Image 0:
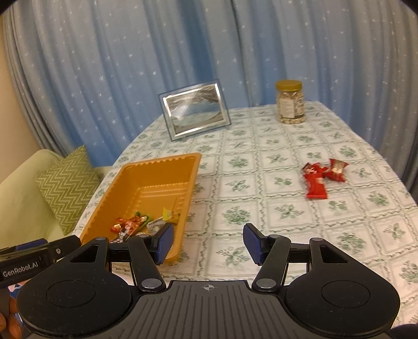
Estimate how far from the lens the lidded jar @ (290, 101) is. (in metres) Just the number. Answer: 0.562
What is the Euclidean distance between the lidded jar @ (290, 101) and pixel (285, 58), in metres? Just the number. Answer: 0.329
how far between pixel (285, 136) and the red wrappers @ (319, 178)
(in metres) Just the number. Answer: 0.238
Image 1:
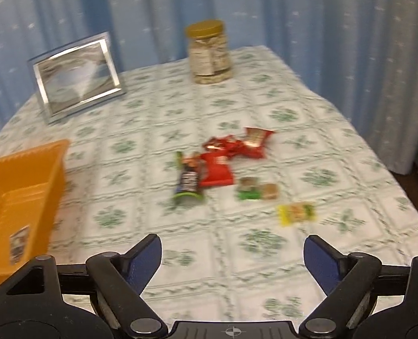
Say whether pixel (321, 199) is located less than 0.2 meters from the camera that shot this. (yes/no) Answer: no
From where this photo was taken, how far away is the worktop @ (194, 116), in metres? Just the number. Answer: 0.584
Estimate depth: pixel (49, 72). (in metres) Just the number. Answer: 0.632
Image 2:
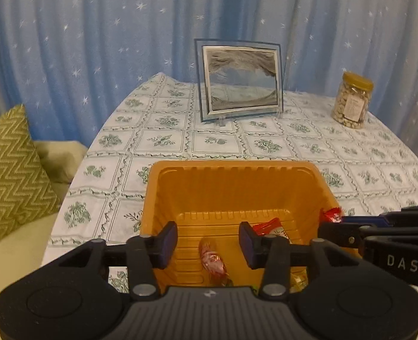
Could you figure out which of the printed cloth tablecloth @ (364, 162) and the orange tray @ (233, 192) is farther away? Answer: printed cloth tablecloth
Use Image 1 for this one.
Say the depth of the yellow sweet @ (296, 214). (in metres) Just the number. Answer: 0.358
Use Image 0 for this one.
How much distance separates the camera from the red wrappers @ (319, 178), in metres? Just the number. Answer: 0.346
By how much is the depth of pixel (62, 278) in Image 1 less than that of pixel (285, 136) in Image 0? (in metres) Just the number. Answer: 0.465
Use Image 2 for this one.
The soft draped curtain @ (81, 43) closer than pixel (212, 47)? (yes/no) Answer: no
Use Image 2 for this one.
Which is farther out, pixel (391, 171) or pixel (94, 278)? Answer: pixel (391, 171)
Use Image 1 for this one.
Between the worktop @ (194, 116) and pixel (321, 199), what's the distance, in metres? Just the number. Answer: 0.312
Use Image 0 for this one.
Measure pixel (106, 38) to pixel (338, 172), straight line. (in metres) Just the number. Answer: 1.106
